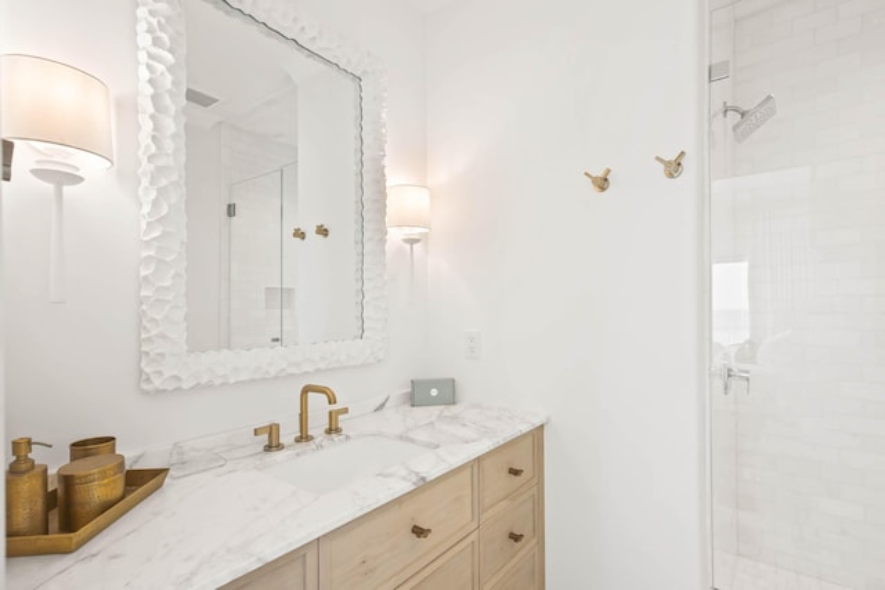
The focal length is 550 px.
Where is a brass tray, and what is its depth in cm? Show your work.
Location: (93, 528)
Edges: (7, 556), (168, 473)
Size in pixels = √((168 − 7)² + (556 − 473)²) = 181 px
True size ≈ 30.5 cm
Distance = focal length × true size / size in pixels = 550 × 30.5 / 181 = 92.7 cm
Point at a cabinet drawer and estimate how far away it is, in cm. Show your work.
Location: (508, 469)
Edges: (480, 506), (538, 434)
Size in pixels = √((538 − 480)² + (506 − 434)²) = 92 px
True size ≈ 26.2 cm
Distance = focal length × true size / size in pixels = 550 × 26.2 / 92 = 156.6 cm
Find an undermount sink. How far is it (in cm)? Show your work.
Location: (345, 462)
Edges: (263, 471), (430, 446)
Size in pixels = √((430 − 263)² + (471 − 446)²) = 169 px
True size ≈ 45.5 cm
Distance = focal length × true size / size in pixels = 550 × 45.5 / 169 = 148.1 cm
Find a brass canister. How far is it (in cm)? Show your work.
Location: (89, 489)
Edges: (58, 527), (120, 455)
Size in pixels = √((120 − 58)² + (527 − 455)²) = 95 px
True size ≈ 16.8 cm
Distance = focal length × true size / size in pixels = 550 × 16.8 / 95 = 97.3 cm
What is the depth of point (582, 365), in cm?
169.7
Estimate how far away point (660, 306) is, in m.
1.559
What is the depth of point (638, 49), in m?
1.599
